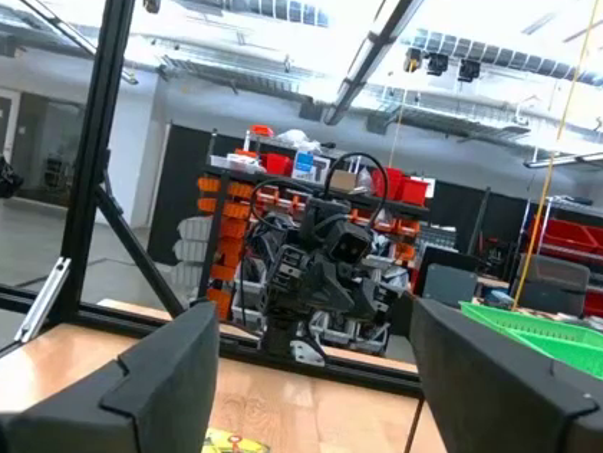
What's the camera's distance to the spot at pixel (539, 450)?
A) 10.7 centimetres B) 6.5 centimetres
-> B
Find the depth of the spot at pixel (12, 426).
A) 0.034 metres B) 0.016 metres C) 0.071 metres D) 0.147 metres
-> A
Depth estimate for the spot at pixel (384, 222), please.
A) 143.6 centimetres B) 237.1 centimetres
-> B
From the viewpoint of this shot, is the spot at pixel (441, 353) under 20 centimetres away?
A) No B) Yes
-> B
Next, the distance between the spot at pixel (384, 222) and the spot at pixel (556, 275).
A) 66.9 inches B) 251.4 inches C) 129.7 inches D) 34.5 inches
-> A
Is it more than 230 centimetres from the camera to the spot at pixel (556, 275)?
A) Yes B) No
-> A
